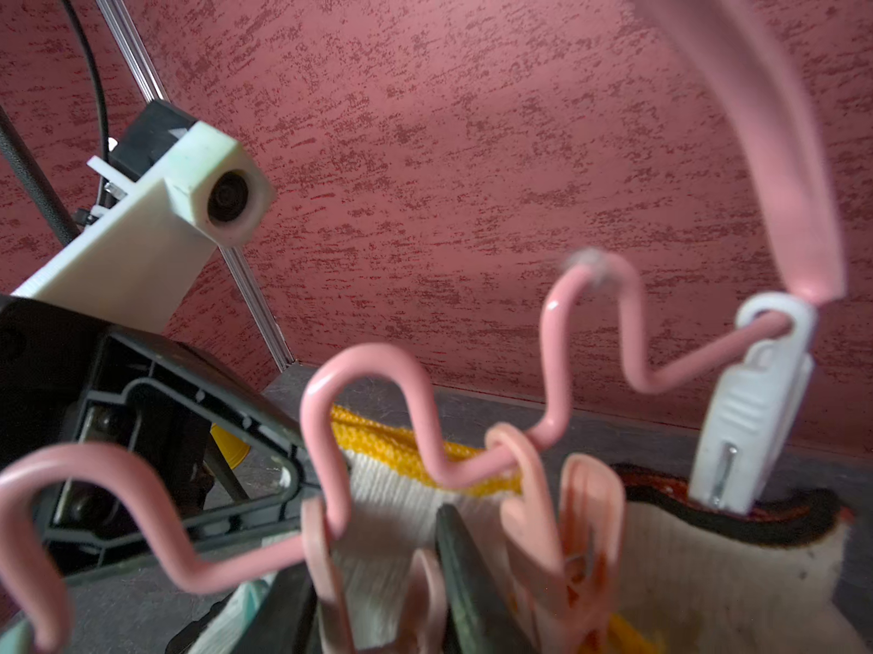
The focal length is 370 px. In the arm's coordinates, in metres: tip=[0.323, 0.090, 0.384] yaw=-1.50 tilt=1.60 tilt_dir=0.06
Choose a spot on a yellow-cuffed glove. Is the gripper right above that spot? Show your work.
Yellow-cuffed glove: pixel (394, 486)
Where the gripper would land: (386, 529)
Error right in the picture ≈ 0.004 m
Error up in the picture ≈ 0.007 m
Picture right, in the arm's axes = (cos(yaw), sin(yaw)) = (cos(-1.50), sin(-1.50)) = (0.071, -0.997)
Picture up, in the arm's axes = (-sin(yaw), cos(yaw)) = (0.997, 0.071)
Move = error right × picture right + error up × picture up = 0.004 × (0.071, -0.997) + 0.007 × (0.997, 0.071) = (0.007, -0.003) m
Target = tip + move = (0.323, 0.090) + (0.007, -0.003) = (0.330, 0.087) m
Length of the move = √(0.007² + (-0.003)²) = 0.008 m
Lined up (within 0.02 m)? 0.008 < 0.02, so yes
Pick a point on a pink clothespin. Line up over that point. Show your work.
Pink clothespin: pixel (320, 555)
Where the gripper would land: (386, 529)
Error right in the picture ≈ -0.009 m
Error up in the picture ≈ -0.015 m
Picture right, in the arm's axes = (cos(yaw), sin(yaw)) = (cos(-1.50), sin(-1.50)) = (0.071, -0.997)
Picture up, in the arm's axes = (-sin(yaw), cos(yaw)) = (0.997, 0.071)
Move = error right × picture right + error up × picture up = -0.009 × (0.071, -0.997) + (-0.015) × (0.997, 0.071) = (-0.016, 0.008) m
Target = tip + move = (0.323, 0.090) + (-0.016, 0.008) = (0.307, 0.098) m
Length of the move = √((-0.016)² + 0.008²) = 0.018 m
Already lined up (within 0.02 m)? 0.018 < 0.02, so yes
